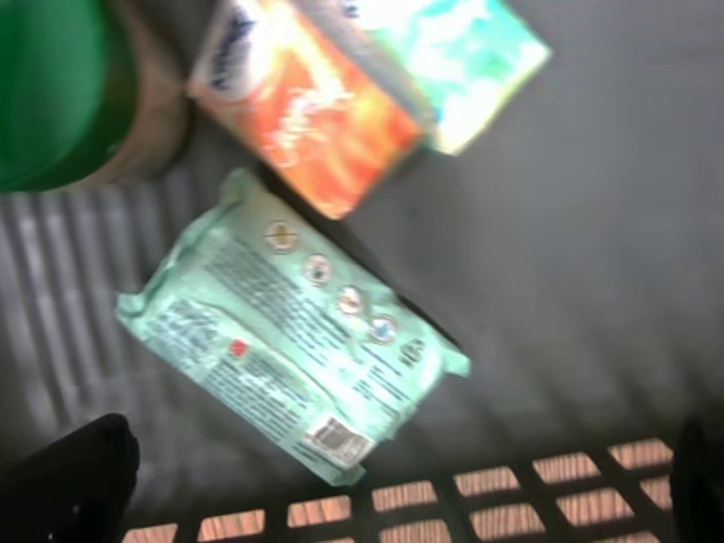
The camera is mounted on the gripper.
1. The paler green packet near (472, 61) closer than 30 cm to the lens?
yes
2. Ranking the mint-green packet near (293, 347) and the orange packet near (306, 104) by distance from the camera, which comes out farther?
the mint-green packet
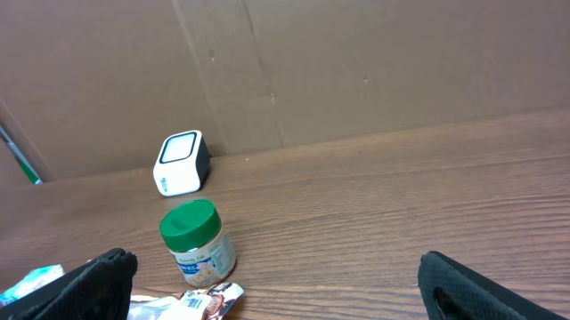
3. The cardboard wall near (356, 62) closer than 87 cm to the lens?
yes
4. Ranking the spot at pixel (517, 221) and the spot at pixel (275, 171) by distance from the camera, which comes out farther?
the spot at pixel (275, 171)
